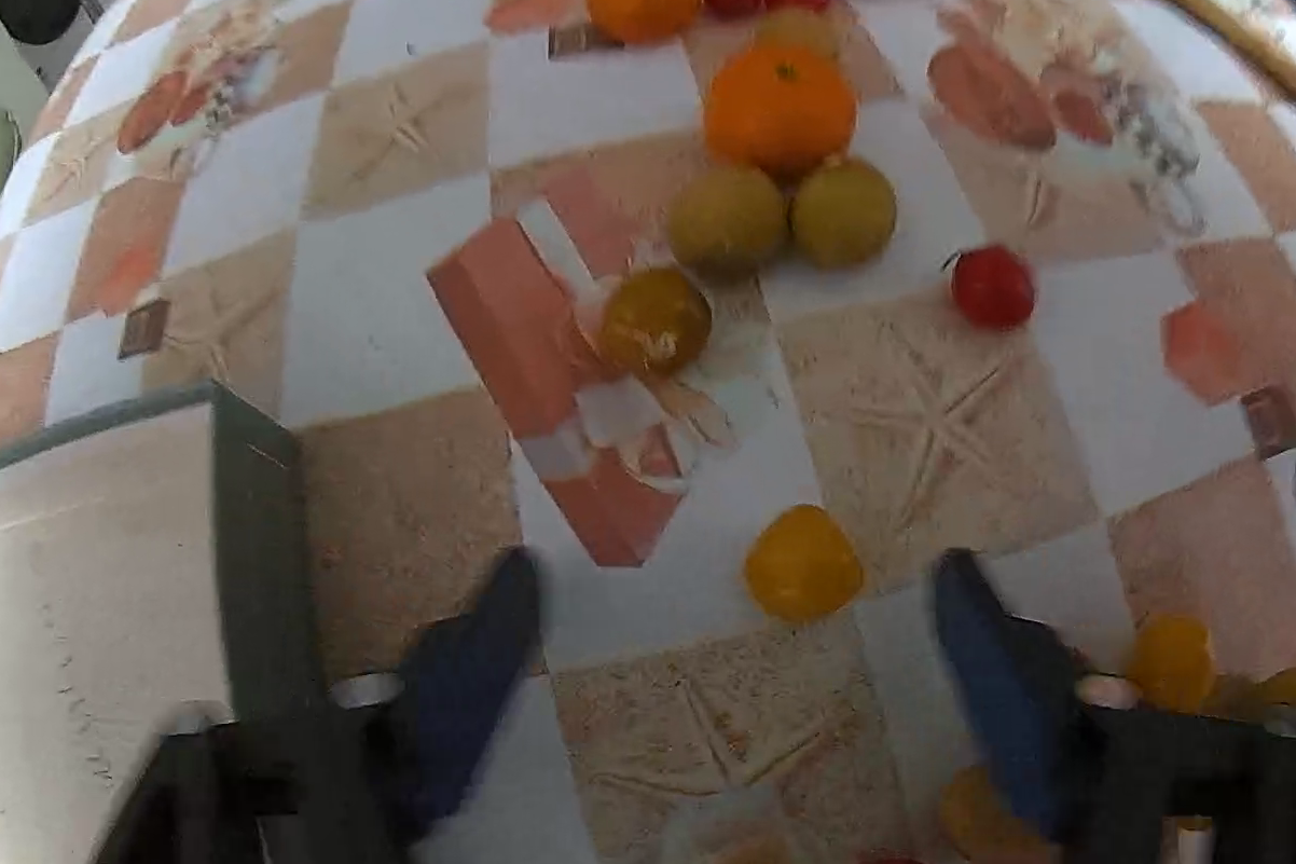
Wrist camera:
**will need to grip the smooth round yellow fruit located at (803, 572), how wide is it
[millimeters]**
21

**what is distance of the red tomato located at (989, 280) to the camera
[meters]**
0.145

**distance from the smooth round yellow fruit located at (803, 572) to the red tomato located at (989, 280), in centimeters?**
7.9

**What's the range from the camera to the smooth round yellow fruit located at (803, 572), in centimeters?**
11.8

